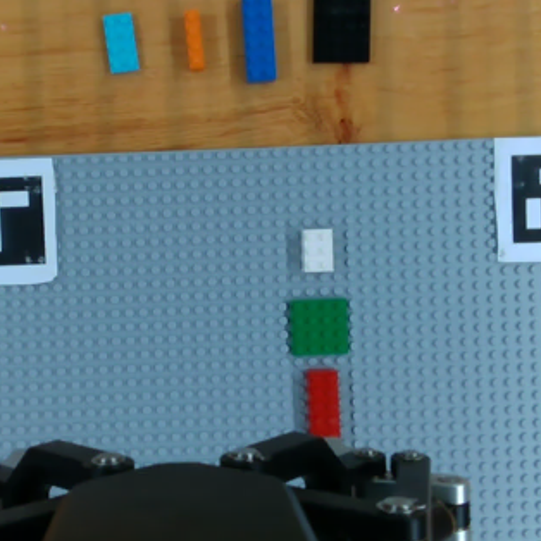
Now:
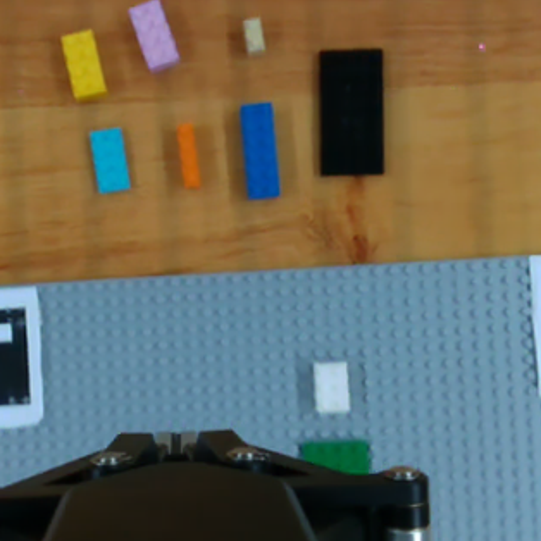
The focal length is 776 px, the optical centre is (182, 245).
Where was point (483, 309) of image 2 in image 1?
[452, 184]
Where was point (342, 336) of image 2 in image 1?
[328, 207]
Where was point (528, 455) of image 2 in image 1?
[486, 313]
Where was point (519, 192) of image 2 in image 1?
[486, 81]
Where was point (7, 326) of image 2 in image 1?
[25, 193]
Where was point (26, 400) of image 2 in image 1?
[41, 260]
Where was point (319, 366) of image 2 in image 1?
[307, 232]
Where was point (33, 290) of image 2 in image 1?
[49, 161]
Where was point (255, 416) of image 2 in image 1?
[249, 277]
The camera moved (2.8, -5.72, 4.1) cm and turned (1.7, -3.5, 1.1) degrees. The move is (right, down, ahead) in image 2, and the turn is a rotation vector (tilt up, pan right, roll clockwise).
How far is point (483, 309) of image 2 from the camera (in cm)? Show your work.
Match in image 1: (452, 184)
Lens distortion: small
Without the rotation = (452, 184) rotated by (-1.7, 3.5, -1.1) degrees = (505, 200)
Parallax in y = 200 − 309 = -109 px
Pixels from centre = 200 − 245 = -45 px
Depth = (focal length × move down − pixels from centre × move ahead) ÷ parallax = (776 × (-5.72) − (-45) × 4.1) ÷ (-109) = (-4438.72 − (-184.5)) ÷ (-109) = -4254.22 ÷ (-109) = 39.0 cm
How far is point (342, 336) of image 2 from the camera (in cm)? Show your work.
Match in image 1: (328, 207)
Lens distortion: small
Without the rotation = (328, 207) rotated by (-1.7, 3.5, -1.1) degrees = (377, 226)
Parallax in y = 226 − 336 = -110 px
Pixels from centre = 226 − 245 = -19 px
Depth = (focal length × move down − pixels from centre × move ahead) ÷ parallax = (776 × (-5.72) − (-19) × 4.1) ÷ (-110) = (-4438.72 − (-77.9)) ÷ (-110) = -4360.82 ÷ (-110) = 39.6 cm
